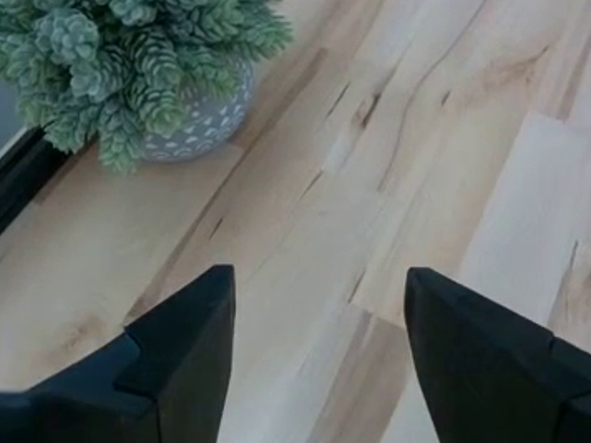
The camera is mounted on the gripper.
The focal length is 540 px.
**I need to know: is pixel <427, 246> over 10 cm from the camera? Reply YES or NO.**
YES

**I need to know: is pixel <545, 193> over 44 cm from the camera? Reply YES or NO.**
NO

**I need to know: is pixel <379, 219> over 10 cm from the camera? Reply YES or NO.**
YES

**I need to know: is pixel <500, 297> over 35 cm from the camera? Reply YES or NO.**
NO

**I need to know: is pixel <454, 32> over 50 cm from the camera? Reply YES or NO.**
NO

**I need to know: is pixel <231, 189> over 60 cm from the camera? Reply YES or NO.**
NO

